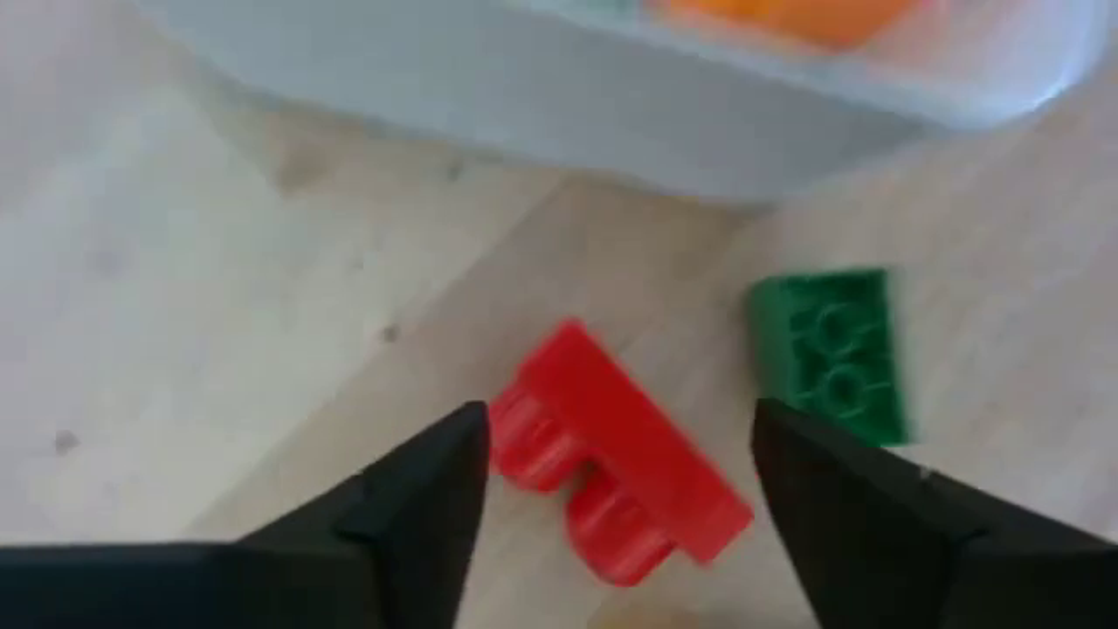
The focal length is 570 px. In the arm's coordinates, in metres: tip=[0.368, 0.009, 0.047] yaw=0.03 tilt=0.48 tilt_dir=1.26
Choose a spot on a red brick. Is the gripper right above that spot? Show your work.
Red brick: at (610, 472)
Where the gripper would land: (593, 412)
Error right in the picture ≈ 0.005 m
Error up in the picture ≈ -0.015 m
Picture right, in the arm's axes = (cos(yaw), sin(yaw)) = (cos(0.03), sin(0.03)) = (1.000, 0.030)
Picture up, in the arm's axes = (-sin(yaw), cos(yaw)) = (-0.030, 1.000)
Move = error right × picture right + error up × picture up = 0.005 × (1.000, 0.030) + (-0.015) × (-0.030, 1.000) = (0.005, -0.015) m
New position = tip + move = (0.368, 0.009) + (0.005, -0.015) = (0.373, -0.006) m
Length of the move = √(0.005² + (-0.015)²) = 0.016 m
Lined up (within 0.02 m)? 0.016 < 0.02, so yes
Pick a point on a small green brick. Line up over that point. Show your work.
Small green brick: at (835, 350)
Where the gripper would land: (593, 412)
Error right in the picture ≈ 0.063 m
Error up in the picture ≈ 0.014 m
Picture right, in the arm's axes = (cos(yaw), sin(yaw)) = (cos(0.03), sin(0.03)) = (1.000, 0.030)
Picture up, in the arm's axes = (-sin(yaw), cos(yaw)) = (-0.030, 1.000)
Move = error right × picture right + error up × picture up = 0.063 × (1.000, 0.030) + 0.014 × (-0.030, 1.000) = (0.063, 0.016) m
New position = tip + move = (0.368, 0.009) + (0.063, 0.016) = (0.431, 0.025) m
Length of the move = √(0.063² + 0.016²) = 0.065 m
Already lined up (within 0.02 m)? 0.065 ≥ 0.02, so no
